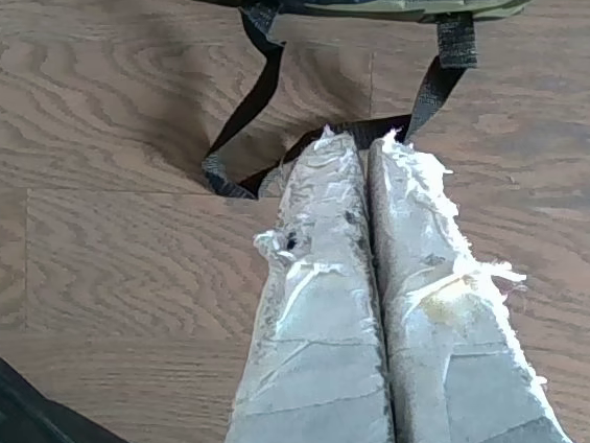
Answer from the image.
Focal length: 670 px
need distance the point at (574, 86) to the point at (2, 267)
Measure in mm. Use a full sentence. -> The point at (574, 86) and the point at (2, 267) are 524 millimetres apart.
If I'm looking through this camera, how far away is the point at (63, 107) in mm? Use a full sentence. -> From the viewpoint of this photo, the point at (63, 107) is 586 millimetres away.
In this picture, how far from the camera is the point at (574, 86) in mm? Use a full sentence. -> Seen from the camera, the point at (574, 86) lies at a depth of 565 millimetres.
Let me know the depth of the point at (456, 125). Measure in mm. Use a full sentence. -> The point at (456, 125) lies at roughly 572 millimetres from the camera.
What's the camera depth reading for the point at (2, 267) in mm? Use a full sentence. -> The depth of the point at (2, 267) is 602 millimetres.
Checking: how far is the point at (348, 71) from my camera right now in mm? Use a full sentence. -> The range from the camera to the point at (348, 71) is 569 millimetres.
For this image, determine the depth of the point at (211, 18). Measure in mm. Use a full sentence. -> From the viewpoint of this photo, the point at (211, 18) is 574 millimetres away.
